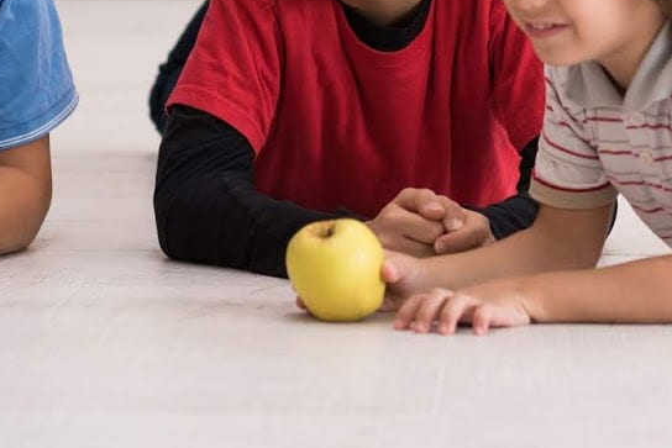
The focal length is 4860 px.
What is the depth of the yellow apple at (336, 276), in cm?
336.0
